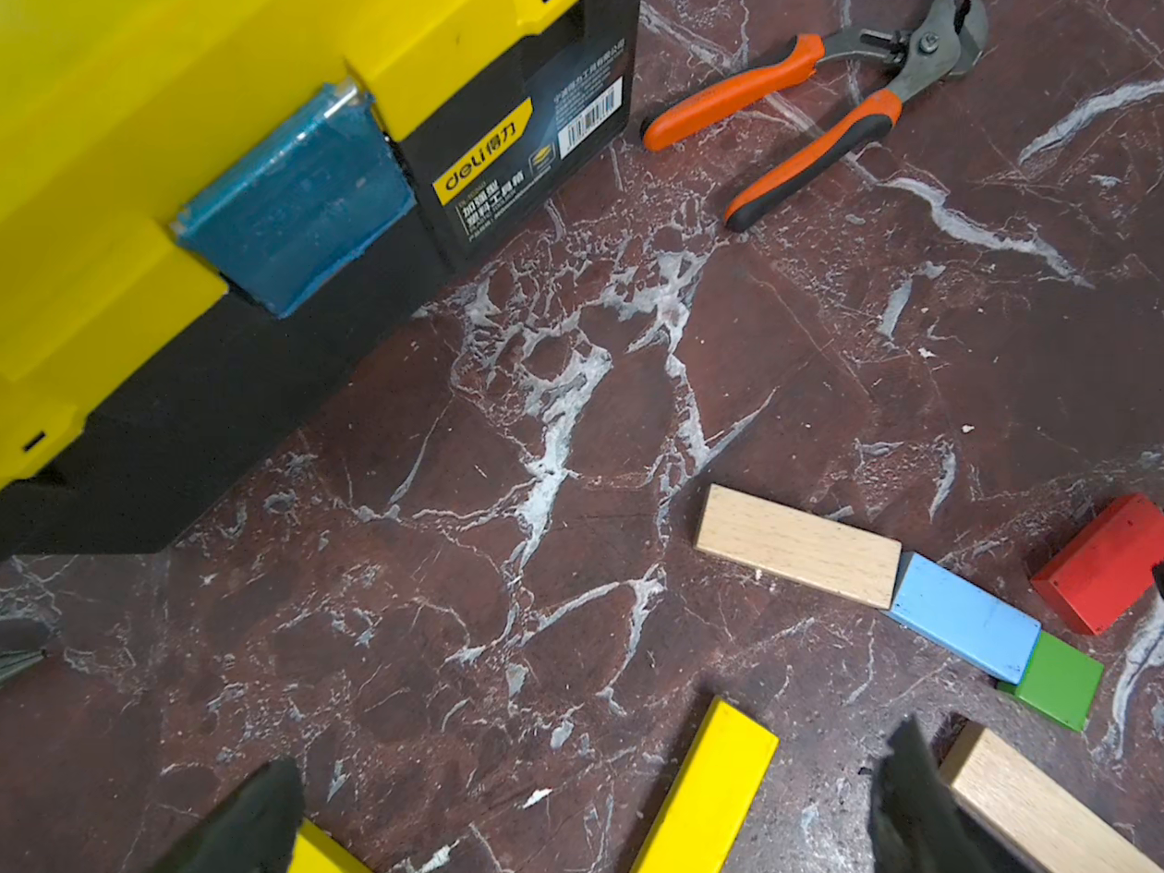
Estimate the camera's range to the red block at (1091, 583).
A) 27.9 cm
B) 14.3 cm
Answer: A) 27.9 cm
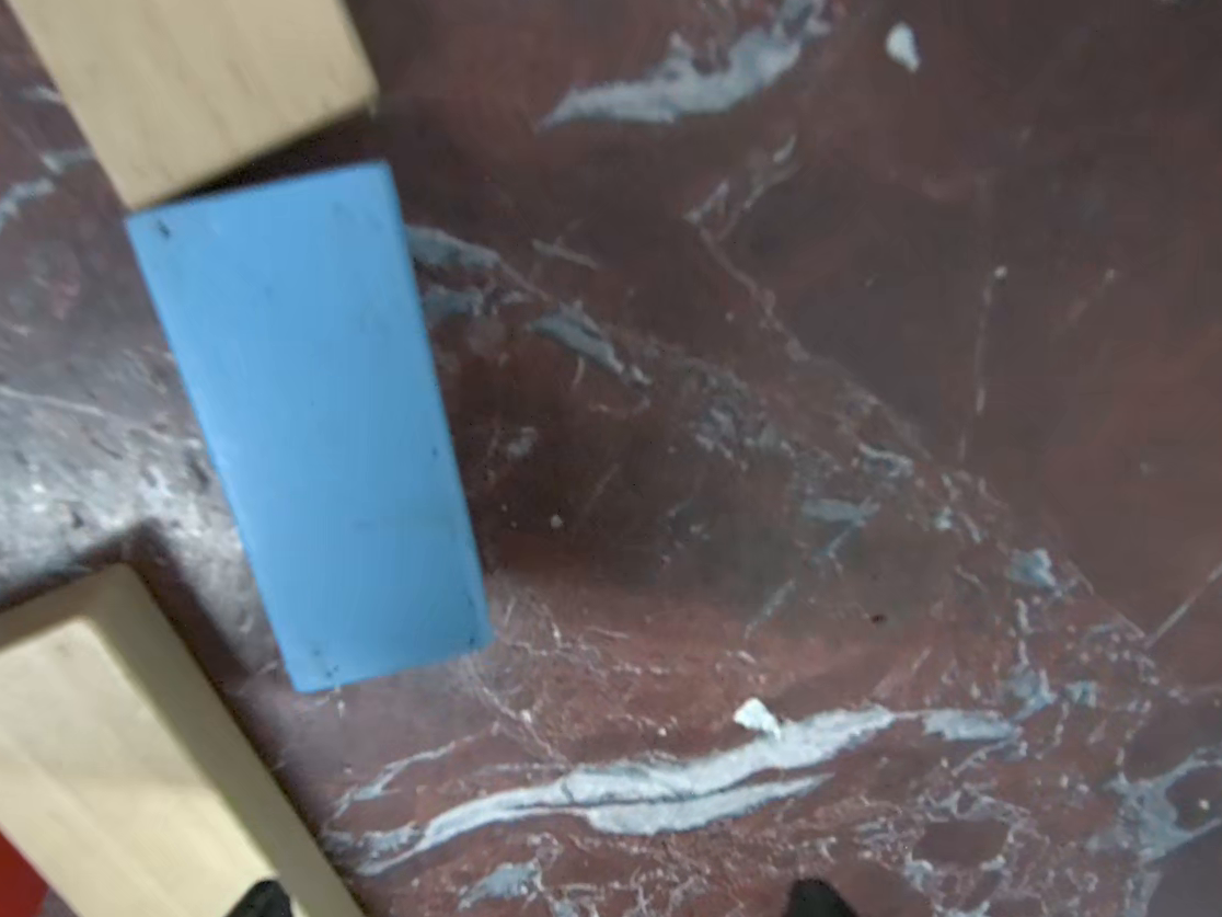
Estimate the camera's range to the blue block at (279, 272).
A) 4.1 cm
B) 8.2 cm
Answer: B) 8.2 cm
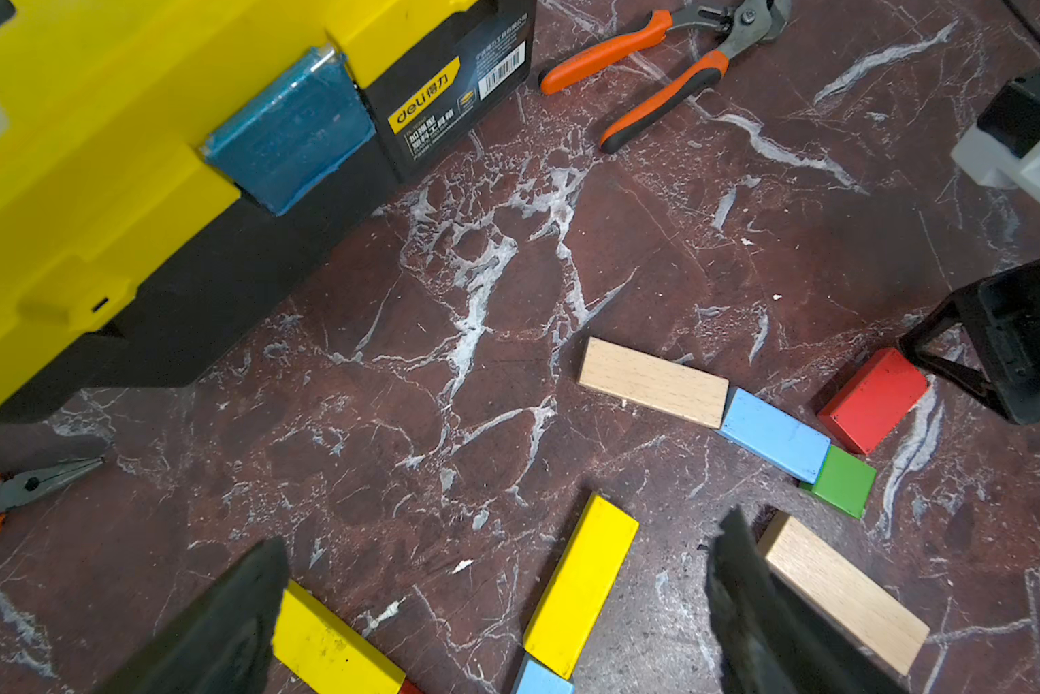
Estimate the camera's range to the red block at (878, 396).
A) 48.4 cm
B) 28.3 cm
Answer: B) 28.3 cm
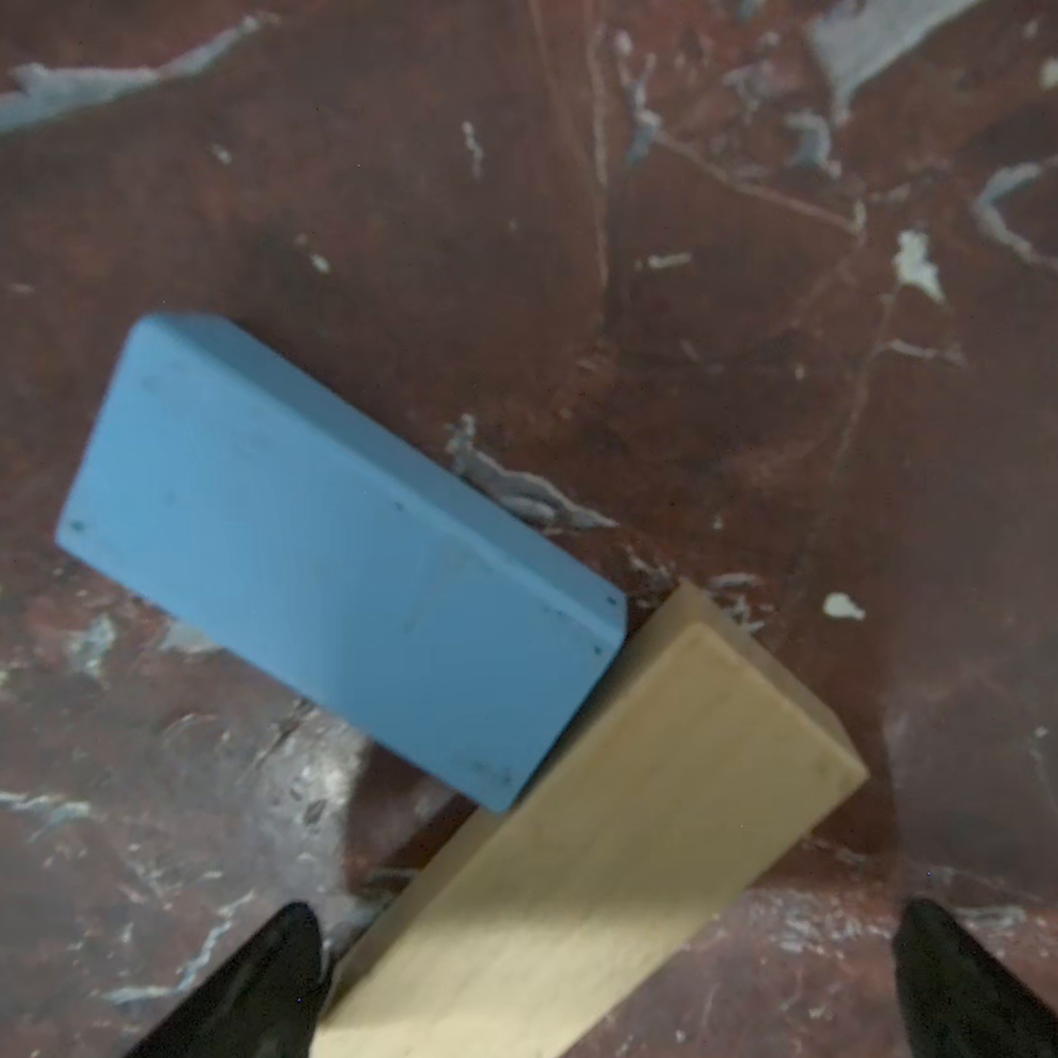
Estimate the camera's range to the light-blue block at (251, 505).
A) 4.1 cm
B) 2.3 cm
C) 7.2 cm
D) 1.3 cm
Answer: C) 7.2 cm
